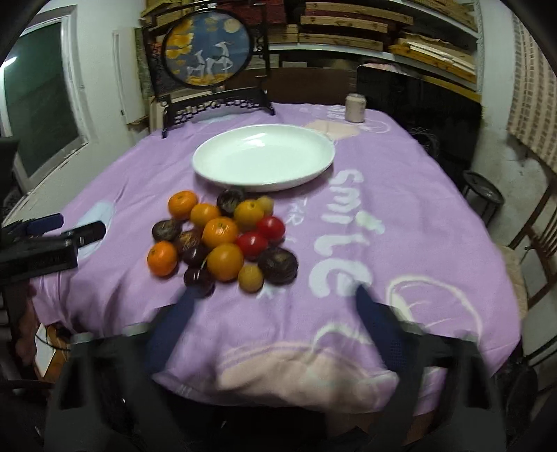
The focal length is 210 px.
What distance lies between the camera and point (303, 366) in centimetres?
14.1

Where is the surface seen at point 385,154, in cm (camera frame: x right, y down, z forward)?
(23.3, -15.5, 39.7)

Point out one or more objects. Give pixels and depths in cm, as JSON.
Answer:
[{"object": "white plate", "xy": [264, 158], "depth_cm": 38.7}, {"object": "small can", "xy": [355, 108], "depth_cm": 55.0}]

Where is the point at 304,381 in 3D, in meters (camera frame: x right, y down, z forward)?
(0.022, 0.120, 0.133)

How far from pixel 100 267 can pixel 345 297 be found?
0.31 meters

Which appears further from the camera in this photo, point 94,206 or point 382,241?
point 94,206

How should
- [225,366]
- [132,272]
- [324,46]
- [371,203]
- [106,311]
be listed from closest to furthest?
1. [225,366]
2. [106,311]
3. [132,272]
4. [371,203]
5. [324,46]

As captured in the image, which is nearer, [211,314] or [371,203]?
[211,314]

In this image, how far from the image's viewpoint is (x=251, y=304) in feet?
0.61

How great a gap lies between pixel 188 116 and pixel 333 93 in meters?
0.93

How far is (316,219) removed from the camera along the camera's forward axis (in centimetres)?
27.1

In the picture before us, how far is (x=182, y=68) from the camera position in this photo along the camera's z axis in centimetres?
50.3

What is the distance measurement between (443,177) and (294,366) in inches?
16.94

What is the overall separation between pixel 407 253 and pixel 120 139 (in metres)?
1.73

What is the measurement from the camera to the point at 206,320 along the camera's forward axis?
17.5 centimetres

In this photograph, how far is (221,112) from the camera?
2.200 feet

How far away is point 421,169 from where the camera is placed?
13.81 inches

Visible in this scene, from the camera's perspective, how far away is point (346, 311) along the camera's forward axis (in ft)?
0.57
